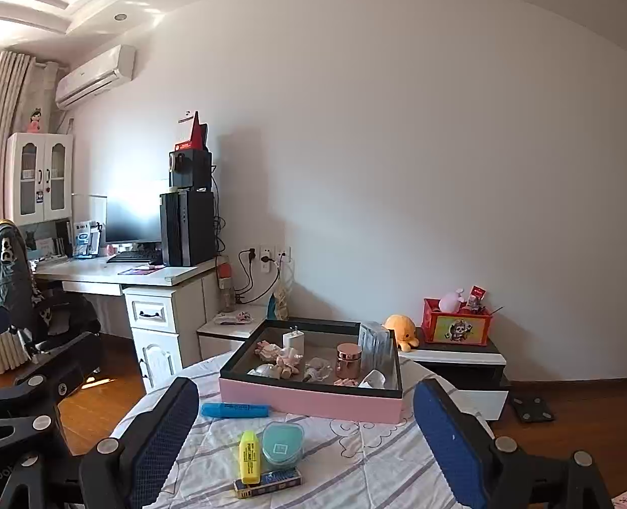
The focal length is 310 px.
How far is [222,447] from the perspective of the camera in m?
0.335

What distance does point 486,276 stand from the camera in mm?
1495

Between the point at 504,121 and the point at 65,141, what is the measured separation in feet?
10.069

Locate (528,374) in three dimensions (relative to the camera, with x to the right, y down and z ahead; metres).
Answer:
(1.360, 0.691, 1.494)

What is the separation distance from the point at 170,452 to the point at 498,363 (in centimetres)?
145.7

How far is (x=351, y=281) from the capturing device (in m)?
1.631

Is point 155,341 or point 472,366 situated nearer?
point 472,366

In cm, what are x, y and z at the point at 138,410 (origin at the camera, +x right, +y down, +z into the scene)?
(-27.9, 23.7, 38.8)

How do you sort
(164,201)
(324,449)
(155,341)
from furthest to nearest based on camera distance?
(164,201)
(155,341)
(324,449)

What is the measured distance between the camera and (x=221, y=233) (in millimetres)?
1726

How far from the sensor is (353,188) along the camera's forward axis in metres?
1.574

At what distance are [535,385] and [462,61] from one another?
198.8cm

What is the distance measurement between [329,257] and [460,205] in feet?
2.461

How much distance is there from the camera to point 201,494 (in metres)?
0.250

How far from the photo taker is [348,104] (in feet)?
4.994

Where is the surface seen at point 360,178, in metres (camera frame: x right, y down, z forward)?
(0.242, -0.393, 1.561)

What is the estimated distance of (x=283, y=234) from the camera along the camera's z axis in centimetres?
166.5

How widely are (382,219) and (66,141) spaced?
248.5cm

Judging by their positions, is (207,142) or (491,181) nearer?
(491,181)

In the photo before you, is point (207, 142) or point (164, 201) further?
point (207, 142)

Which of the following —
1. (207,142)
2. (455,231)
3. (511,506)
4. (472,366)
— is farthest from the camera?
(207,142)

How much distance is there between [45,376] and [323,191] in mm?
1576

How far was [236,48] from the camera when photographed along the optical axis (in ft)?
5.166
